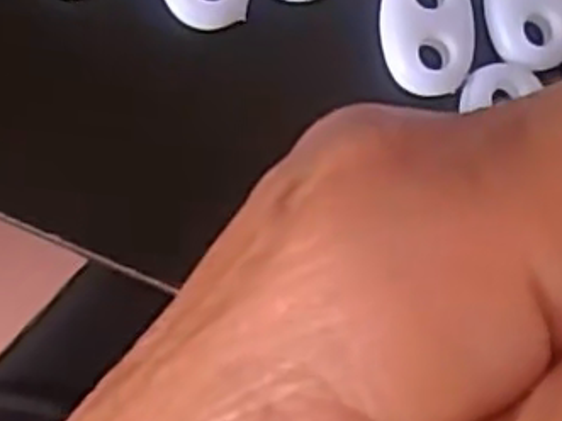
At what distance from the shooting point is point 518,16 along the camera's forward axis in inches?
6.70

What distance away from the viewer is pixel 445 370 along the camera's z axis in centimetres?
9.1

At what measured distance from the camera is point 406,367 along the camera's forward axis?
91 mm

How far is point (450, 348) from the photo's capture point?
91 mm

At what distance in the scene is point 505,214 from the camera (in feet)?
0.303

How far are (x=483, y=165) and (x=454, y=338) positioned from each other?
0.054ft

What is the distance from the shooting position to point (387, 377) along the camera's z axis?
0.091m

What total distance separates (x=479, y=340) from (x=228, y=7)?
91mm

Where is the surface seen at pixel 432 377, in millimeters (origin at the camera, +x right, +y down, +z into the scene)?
(13, 15, 91)

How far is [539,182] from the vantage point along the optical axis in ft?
0.309

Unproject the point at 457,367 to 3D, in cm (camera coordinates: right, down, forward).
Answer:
(1.6, 1.4, 9.1)

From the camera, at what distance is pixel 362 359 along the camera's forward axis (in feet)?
0.298

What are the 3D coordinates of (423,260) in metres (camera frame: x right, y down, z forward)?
(0.013, 0.004, 0.092)

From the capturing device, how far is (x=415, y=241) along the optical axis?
3.64 inches
